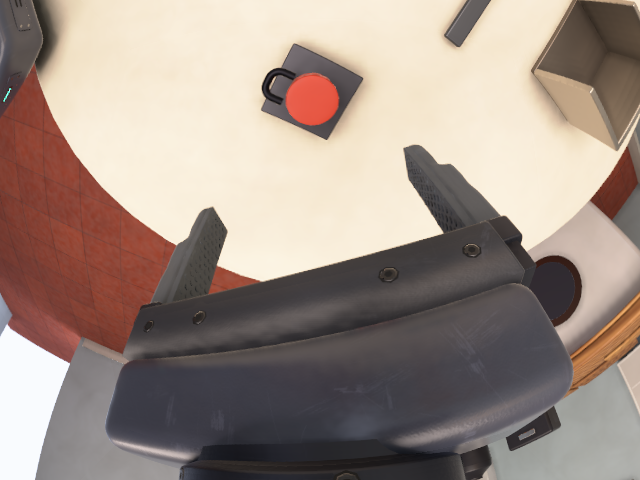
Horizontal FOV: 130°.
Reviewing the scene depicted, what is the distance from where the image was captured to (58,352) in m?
2.442

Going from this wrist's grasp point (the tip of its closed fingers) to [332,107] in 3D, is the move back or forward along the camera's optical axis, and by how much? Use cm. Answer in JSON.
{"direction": "forward", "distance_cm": 10.4}

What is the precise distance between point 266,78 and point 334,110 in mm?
74

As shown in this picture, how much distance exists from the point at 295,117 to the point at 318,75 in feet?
0.159

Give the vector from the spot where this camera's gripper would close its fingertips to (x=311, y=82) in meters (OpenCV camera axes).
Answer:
(-0.002, -0.123, 0.087)

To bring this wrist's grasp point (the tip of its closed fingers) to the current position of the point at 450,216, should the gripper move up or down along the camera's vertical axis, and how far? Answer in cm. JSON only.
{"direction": "down", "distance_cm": 1.9}

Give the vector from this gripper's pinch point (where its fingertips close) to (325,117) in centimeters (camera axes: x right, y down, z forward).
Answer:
(1.2, -9.5, 11.0)

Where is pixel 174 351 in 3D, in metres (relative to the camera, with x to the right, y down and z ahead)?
(-0.038, 0.029, 0.062)

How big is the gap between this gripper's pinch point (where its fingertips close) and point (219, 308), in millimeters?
97

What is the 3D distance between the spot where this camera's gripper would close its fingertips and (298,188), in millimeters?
243

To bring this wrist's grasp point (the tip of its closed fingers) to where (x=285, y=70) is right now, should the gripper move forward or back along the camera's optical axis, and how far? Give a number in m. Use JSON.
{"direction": "forward", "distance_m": 0.075}

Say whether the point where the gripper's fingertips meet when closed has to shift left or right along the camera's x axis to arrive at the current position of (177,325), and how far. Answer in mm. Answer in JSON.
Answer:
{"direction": "left", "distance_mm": 33}

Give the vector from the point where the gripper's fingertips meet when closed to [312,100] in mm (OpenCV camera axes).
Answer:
(-1, -109, 99)

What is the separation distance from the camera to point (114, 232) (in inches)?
51.97

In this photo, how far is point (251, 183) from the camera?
38.2 cm

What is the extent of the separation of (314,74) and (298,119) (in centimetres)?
4.9

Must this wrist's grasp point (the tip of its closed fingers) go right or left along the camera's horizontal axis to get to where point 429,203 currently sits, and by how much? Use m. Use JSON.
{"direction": "right", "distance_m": 0.056}

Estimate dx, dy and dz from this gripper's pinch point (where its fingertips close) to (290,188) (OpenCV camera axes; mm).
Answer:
(-35, -45, 237)

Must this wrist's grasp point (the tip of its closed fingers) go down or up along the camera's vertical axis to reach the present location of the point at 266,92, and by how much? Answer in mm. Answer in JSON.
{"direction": "up", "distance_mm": 113}

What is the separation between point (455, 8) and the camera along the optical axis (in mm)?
234
